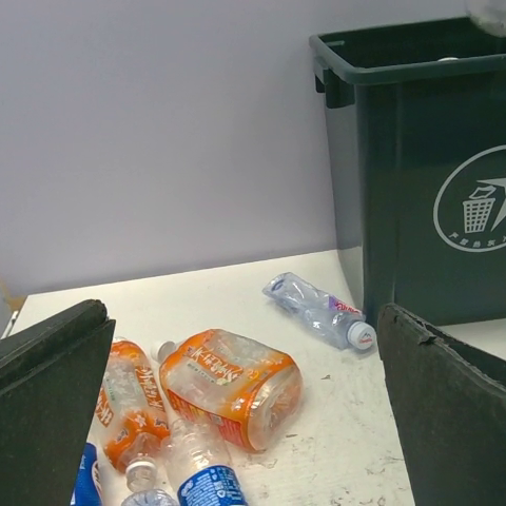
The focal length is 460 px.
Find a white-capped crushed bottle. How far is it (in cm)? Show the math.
Pixel: (205, 484)
Opposite edges: (169, 478), (229, 456)
Size in pixels = sqrt((229 - 169)^2 + (478 - 456)^2) = 64 px
Actual size ≈ 5.9 cm
Distance from the camera = focal length * actual size / size in pixels = 460 * 5.9 / 64 = 42.4 cm
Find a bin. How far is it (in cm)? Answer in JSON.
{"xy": [481, 121], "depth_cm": 43.2}
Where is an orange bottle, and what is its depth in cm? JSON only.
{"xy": [130, 424], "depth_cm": 46.9}
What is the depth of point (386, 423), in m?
0.495
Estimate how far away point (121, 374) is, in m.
0.547
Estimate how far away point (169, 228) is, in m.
0.748
